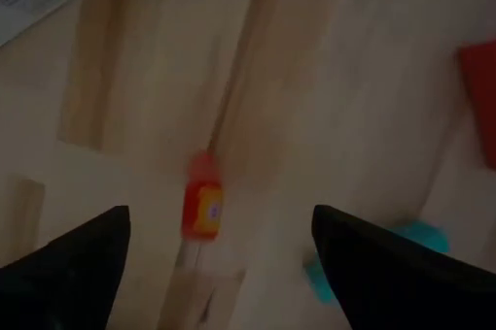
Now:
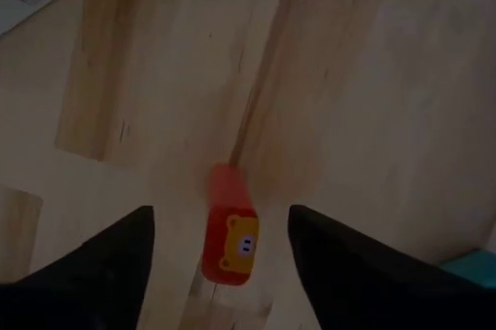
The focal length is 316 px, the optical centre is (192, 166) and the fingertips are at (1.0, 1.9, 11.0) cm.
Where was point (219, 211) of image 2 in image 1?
[193, 185]
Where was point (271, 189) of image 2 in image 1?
[243, 171]
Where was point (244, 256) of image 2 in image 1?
[212, 220]
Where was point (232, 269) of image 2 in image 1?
[204, 230]
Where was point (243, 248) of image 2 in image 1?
[211, 215]
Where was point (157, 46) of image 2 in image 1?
[144, 47]
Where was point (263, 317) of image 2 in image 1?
[238, 282]
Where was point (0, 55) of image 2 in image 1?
[7, 59]
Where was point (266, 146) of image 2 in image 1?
[239, 134]
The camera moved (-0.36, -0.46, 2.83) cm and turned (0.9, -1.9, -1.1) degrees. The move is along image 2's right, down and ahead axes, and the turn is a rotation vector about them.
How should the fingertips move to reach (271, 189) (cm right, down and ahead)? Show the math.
Same point in image 1: (243, 171)
Lens distortion: small
Without the rotation = (243, 171) rotated by (-0.9, 1.9, 1.1) degrees = (254, 177)
Parallax in x = 254 − 271 = -17 px
Pixels from centre = 254 − 192 = 62 px
Depth = (focal length × move right − pixels from centre × move ahead) / parallax = (316 × (-0.36) − 62 × 2.83) / (-17) = (-113.76 − 175.46) / (-17) = -289.22 / (-17) = 17.0 cm
Right of the camera = (x − centre x) × depth / focal length = (271 − 192) × 17.0 / 316 = 4.2 cm
Down from the camera = (y − centre y) × depth / focal length = (189 − 166) × 17.0 / 316 = 1.2 cm
From the fingertips = (right, down, depth) − fingertips = (4.2, 1.2, 17.0) − (1.0, 1.9, 11.0) = (3.2, -0.7, 6.0) cm
Between the fingers? no
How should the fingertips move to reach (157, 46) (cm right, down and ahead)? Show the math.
Same point in image 1: (144, 47)
Lens distortion: small
Without the rotation = (144, 47) rotated by (-0.9, 1.9, 1.1) degrees = (157, 52)
Parallax in y = 52 − 46 = 6 px, too small to triangulate
Depth by eye ≈ 15.7 cm
Right of the camera = (x − centre x) × depth / focal length = (157 − 192) × 15.7 / 316 = -1.7 cm
Down from the camera = (y − centre y) × depth / focal length = (46 − 166) × 15.7 / 316 = -6.0 cm
From the fingertips = (right, down, depth) − fingertips = (-1.7, -6.0, 15.7) − (1.0, 1.9, 11.0) = (-2.7, -7.9, 4.7) cm
Between the fingers? no
